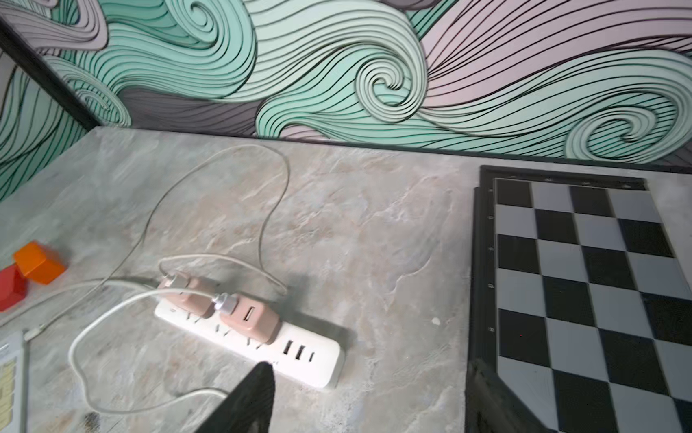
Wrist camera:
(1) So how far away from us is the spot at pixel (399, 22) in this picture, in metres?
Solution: 0.365
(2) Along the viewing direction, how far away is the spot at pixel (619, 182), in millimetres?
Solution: 295
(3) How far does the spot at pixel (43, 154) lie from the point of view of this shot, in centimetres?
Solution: 65.0
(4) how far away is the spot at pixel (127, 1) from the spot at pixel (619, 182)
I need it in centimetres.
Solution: 73.2
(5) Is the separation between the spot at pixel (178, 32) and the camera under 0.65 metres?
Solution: yes
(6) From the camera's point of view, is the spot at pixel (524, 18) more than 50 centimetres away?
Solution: no
